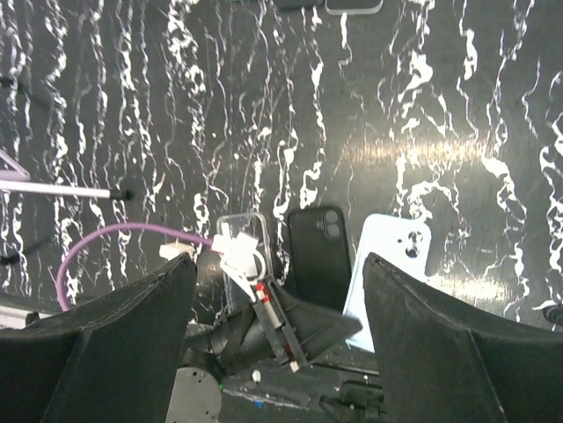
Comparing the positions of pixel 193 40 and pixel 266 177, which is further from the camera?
pixel 193 40

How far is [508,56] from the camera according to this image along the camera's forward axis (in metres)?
0.37

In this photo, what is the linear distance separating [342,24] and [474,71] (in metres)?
0.17

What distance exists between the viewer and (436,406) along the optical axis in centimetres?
7.8

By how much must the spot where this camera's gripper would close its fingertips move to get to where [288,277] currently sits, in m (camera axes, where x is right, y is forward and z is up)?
(0.010, 0.327, -0.066)

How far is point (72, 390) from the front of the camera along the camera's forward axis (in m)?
0.06

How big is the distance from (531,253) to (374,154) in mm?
203

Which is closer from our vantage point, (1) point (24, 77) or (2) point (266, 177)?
(2) point (266, 177)

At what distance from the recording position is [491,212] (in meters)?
0.38

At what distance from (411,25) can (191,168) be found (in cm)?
34.9

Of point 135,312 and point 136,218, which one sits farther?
point 136,218

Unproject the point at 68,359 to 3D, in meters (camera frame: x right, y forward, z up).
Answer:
(-0.038, 0.060, -0.025)

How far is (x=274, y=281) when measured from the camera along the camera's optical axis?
0.36 metres

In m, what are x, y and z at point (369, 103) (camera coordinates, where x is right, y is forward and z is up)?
(0.108, 0.424, 0.137)

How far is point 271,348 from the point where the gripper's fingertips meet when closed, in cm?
24.4

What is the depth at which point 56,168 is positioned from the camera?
62.9 cm

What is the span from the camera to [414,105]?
40.5 cm

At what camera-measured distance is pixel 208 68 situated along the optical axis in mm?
502

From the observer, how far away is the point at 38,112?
0.64 m

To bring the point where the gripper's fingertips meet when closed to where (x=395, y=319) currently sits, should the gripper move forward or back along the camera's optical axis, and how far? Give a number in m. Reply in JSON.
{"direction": "back", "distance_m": 0.044}

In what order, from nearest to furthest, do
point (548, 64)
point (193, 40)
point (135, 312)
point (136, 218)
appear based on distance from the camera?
1. point (135, 312)
2. point (548, 64)
3. point (193, 40)
4. point (136, 218)

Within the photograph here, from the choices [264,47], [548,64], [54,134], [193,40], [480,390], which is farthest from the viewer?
[54,134]

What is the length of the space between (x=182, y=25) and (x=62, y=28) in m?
0.26

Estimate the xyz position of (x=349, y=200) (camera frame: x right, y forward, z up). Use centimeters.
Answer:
(8.6, 43.9, 1.8)

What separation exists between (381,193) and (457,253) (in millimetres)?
112

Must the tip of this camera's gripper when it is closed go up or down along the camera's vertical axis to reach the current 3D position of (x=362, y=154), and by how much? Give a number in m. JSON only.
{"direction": "up", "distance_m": 0.095}

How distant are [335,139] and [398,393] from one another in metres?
0.37
